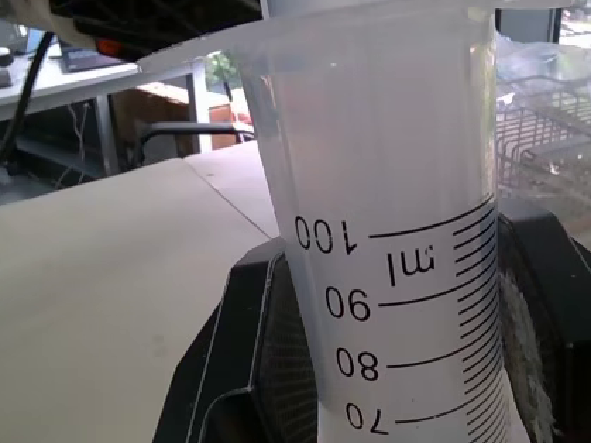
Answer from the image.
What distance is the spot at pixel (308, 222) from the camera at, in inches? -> 3.0 in
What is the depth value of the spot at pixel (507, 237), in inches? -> 3.1 in
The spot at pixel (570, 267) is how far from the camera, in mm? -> 68 mm
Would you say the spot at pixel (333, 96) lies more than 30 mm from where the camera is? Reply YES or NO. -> YES
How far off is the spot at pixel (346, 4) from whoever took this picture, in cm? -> 6.9 cm
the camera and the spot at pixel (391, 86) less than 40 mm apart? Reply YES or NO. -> NO
